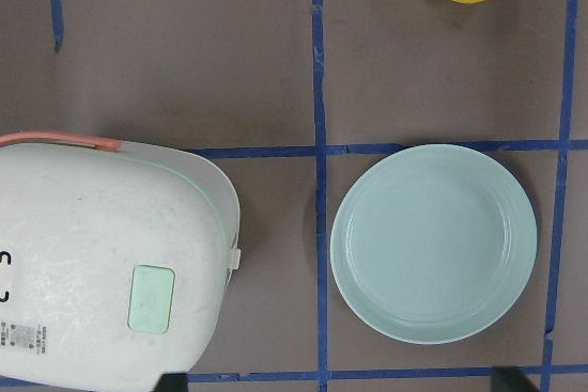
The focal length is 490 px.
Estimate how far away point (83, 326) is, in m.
0.319
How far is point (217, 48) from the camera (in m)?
0.468
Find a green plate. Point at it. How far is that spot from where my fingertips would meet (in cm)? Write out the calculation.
Where the fingertips would meet: pixel (337, 383), depth ≈ 16.0 cm
Green plate: pixel (433, 238), depth ≈ 49.2 cm
Forward = object depth − fingertip depth = 49.2 − 16.0 = 33.2 cm
Right of the fingertips ≈ 11.8 cm
Down from the fingertips ≈ -1.9 cm
Straight-line distance = √(forward² + right² + down²) = √(33.2² + 11.8² + (-1.9)²) = 35.3 cm
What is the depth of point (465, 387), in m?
0.531
